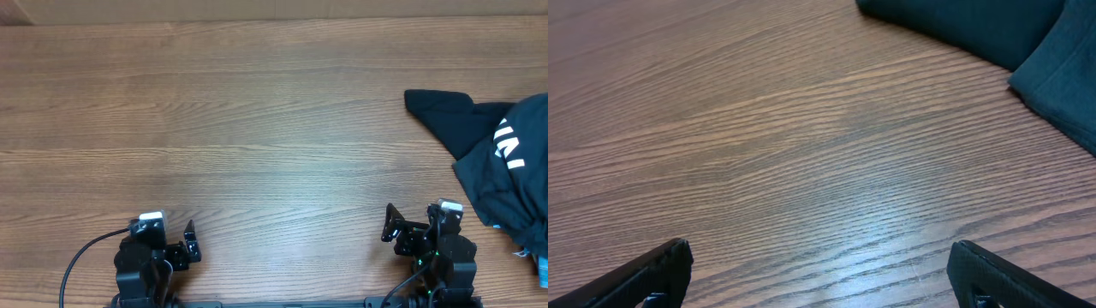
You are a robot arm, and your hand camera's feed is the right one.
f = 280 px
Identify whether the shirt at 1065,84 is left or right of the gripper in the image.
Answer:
Right
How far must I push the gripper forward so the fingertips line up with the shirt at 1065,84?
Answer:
~0.13 metres
